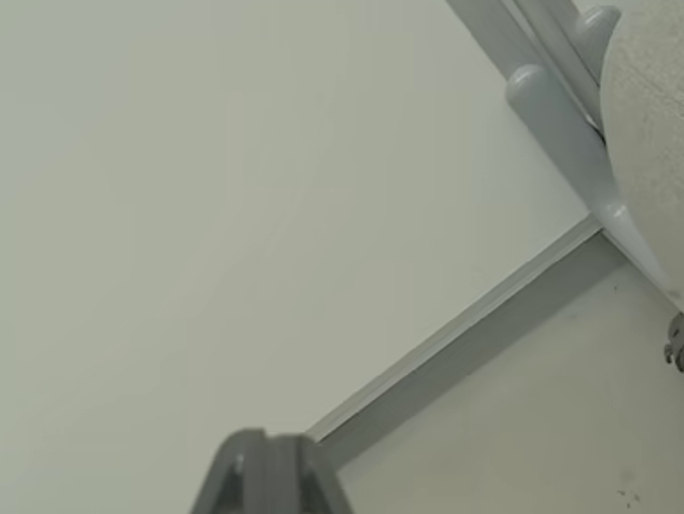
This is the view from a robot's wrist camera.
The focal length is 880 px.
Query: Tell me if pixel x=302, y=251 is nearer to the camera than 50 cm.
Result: No.
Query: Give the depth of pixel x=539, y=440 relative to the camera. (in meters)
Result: 0.790 m.
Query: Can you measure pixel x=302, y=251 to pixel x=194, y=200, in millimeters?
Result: 113 mm.
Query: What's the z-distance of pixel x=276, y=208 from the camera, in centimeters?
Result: 80.8 cm.
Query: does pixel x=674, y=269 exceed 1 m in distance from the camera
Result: No.
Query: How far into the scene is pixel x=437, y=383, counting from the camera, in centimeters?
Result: 95.1 cm.
